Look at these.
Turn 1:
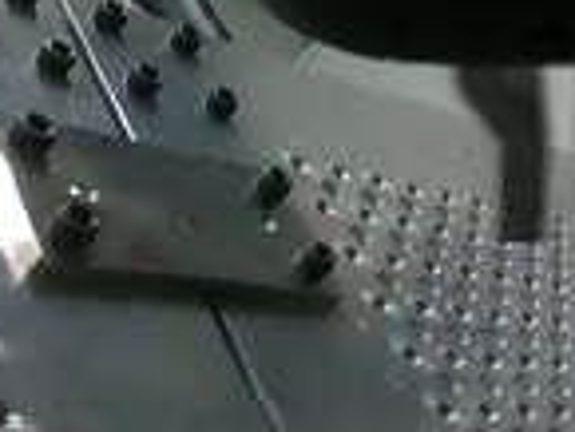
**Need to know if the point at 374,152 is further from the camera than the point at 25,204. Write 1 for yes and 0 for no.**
1

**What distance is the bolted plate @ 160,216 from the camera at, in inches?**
about 12.5 in

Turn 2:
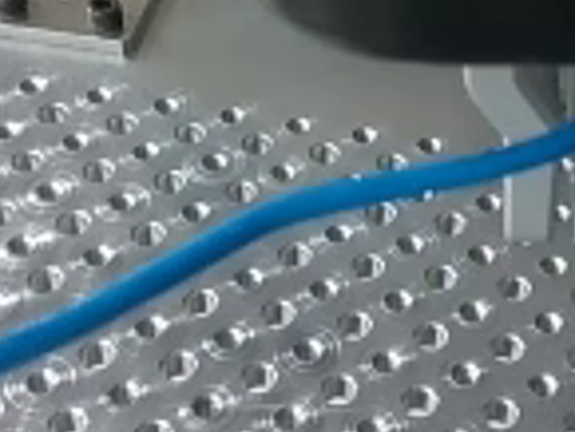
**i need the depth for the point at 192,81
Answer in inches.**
about 14.9 in

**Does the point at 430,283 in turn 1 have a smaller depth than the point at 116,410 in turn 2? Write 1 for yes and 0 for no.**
0

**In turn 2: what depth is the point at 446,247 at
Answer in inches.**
about 13.0 in

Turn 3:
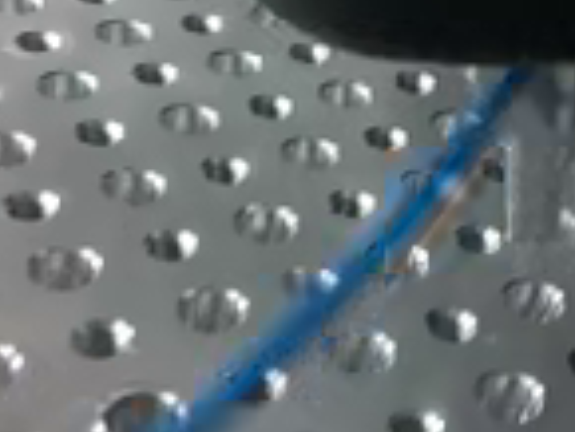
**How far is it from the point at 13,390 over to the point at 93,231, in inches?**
about 1.2 in

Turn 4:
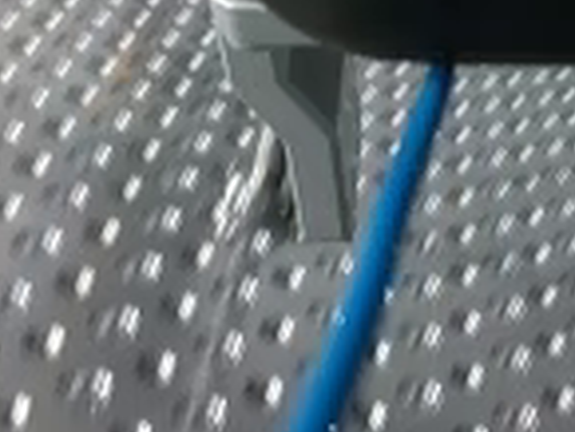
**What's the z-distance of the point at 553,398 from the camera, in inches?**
about 9.7 in

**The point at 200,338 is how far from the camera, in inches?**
about 9.4 in

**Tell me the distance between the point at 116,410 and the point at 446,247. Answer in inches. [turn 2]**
about 3.8 in

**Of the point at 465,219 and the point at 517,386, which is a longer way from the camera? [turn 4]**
the point at 465,219

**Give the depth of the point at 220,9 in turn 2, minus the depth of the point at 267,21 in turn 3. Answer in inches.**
6.9 in

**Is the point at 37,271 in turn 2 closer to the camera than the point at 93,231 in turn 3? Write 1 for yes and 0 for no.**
0

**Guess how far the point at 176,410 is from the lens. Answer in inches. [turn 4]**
about 8.6 in

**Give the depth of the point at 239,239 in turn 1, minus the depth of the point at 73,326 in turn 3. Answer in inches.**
7.0 in

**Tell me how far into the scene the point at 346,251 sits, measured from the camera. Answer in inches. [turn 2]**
about 13.0 in

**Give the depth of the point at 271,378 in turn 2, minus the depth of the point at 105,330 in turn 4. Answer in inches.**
2.7 in

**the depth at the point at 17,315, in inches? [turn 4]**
about 9.1 in

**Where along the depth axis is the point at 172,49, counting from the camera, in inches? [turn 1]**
about 15.7 in

